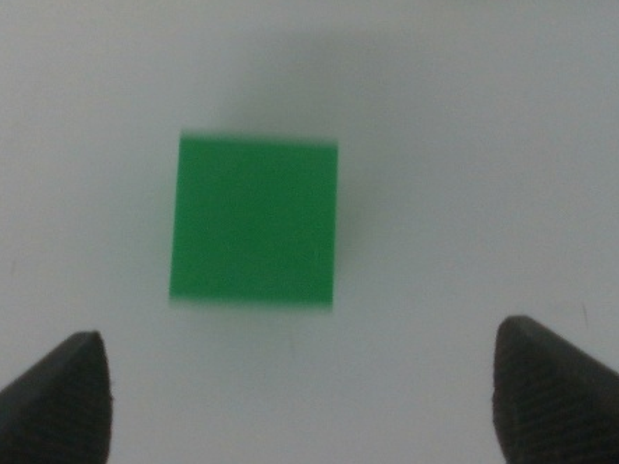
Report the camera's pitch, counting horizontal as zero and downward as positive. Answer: 81°
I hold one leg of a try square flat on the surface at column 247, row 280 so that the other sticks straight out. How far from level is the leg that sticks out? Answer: 85°
